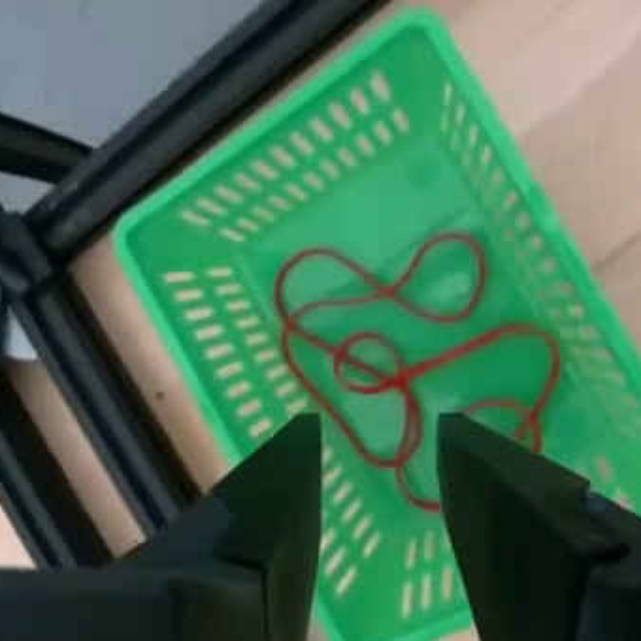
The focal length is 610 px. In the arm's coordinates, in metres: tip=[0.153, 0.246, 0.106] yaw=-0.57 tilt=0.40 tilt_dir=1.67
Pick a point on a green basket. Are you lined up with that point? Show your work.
Green basket: at (376, 163)
Spot straight below the gripper: (433, 387)
Error right in the picture ≈ -0.018 m
Error up in the picture ≈ 0.079 m
Picture right, in the arm's axes = (cos(yaw), sin(yaw)) = (cos(-0.57), sin(-0.57)) = (0.842, -0.540)
Picture up, in the arm's axes = (-sin(yaw), cos(yaw)) = (0.540, 0.842)
Move = error right × picture right + error up × picture up = -0.018 × (0.842, -0.540) + 0.079 × (0.540, 0.842) = (0.028, 0.076) m
New position = tip + move = (0.153, 0.246) + (0.028, 0.076) = (0.181, 0.322) m
Distance to move = √(0.028² + 0.076²) = 0.081 m
Lined up (within 0.02 m)? 0.081 ≥ 0.02, so no
